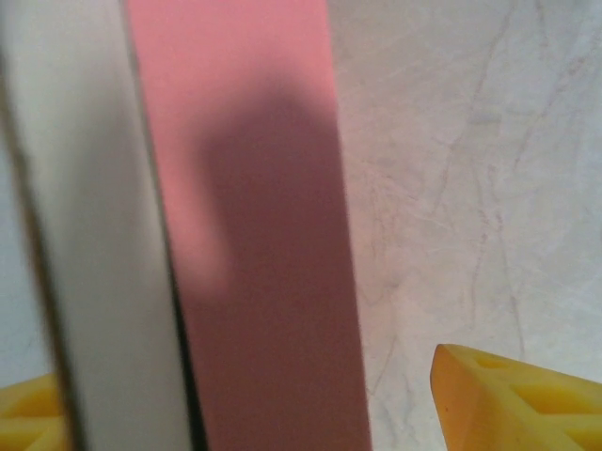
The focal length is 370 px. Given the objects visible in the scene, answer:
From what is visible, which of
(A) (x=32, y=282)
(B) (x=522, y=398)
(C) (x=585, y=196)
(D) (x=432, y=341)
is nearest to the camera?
(B) (x=522, y=398)

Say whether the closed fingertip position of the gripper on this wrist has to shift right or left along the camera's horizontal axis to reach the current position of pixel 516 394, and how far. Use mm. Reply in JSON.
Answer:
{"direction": "right", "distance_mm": 40}

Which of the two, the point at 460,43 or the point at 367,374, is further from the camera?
the point at 367,374

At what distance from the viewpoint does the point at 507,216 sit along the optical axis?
0.145 m

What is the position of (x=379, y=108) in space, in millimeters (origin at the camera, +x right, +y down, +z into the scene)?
(36, -51, 159)

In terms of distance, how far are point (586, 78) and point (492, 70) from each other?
0.103ft

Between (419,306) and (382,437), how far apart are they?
6.6cm

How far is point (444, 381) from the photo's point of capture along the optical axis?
0.286ft

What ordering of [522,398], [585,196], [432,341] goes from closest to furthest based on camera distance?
1. [522,398]
2. [585,196]
3. [432,341]

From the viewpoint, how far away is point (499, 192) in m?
0.146

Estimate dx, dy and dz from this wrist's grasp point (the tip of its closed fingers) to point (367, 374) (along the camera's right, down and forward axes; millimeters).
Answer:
(32, 33, 78)

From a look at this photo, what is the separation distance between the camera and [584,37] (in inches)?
5.21

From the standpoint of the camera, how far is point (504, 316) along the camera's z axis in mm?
149

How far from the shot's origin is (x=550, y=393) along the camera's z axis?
7.0cm

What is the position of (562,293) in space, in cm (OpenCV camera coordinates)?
(10.3, 2.6, 14.1)

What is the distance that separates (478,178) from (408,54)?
0.193 ft

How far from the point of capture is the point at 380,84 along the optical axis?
0.158m

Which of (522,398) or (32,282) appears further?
(32,282)

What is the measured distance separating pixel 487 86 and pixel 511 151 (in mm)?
27

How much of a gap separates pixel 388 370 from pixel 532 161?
0.107m

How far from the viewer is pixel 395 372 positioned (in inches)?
6.54

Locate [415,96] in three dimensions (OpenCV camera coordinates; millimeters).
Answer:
(50, -55, 154)

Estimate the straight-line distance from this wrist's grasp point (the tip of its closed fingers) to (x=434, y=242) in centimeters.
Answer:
9.0

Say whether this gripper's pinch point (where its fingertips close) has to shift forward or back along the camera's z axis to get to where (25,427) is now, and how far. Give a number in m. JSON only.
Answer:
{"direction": "back", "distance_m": 0.034}

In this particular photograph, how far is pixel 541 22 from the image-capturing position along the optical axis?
136 mm
